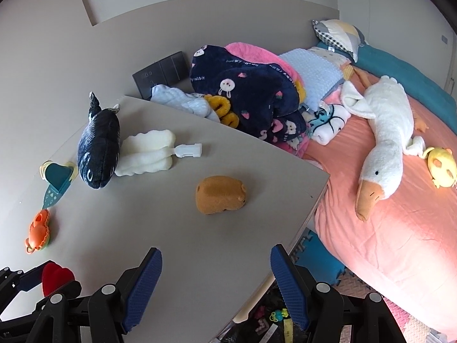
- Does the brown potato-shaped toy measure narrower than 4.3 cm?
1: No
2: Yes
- 2
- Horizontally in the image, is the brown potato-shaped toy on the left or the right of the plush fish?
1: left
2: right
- 2
